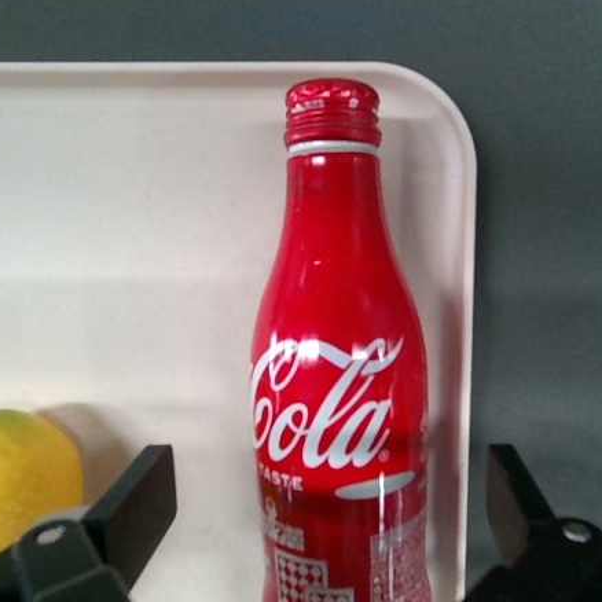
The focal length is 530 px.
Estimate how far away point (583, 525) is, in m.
0.094
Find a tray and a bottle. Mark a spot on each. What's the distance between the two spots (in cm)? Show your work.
Tray: at (99, 202), depth: about 19.3 cm
Bottle: at (338, 348), depth: about 14.1 cm
Offset across the image: about 10.1 cm
Depth offset = 19.3 - 14.1 = 5.2 cm
Distance = sqrt(offset across the image^2 + depth offset^2) = sqrt(10.1^2 + 5.2^2) = 11.4 cm
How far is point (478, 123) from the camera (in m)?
0.188
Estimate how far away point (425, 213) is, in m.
0.188
